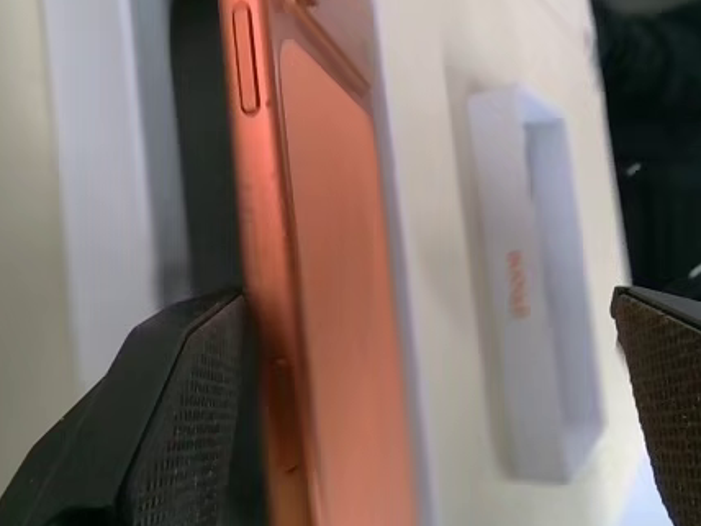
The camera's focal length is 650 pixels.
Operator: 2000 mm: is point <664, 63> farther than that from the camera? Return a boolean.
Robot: False
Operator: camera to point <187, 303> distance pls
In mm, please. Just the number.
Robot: 89
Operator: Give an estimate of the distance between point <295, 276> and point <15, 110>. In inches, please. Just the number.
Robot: 2.0
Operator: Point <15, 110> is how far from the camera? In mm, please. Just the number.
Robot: 102
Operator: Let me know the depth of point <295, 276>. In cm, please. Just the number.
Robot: 10.0
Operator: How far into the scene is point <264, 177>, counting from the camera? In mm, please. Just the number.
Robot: 99
